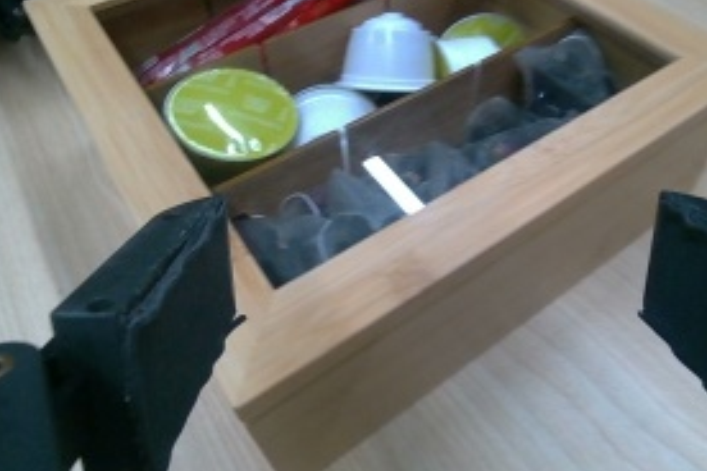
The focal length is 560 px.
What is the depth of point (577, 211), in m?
0.192
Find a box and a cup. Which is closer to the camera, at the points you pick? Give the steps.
Box: pixel (352, 339), depth ≈ 15.0 cm
Cup: pixel (390, 62), depth ≈ 25.4 cm
Compare the depths: 15.0 < 25.4
Answer: box
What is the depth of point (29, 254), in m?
0.268
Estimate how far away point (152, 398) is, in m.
0.065
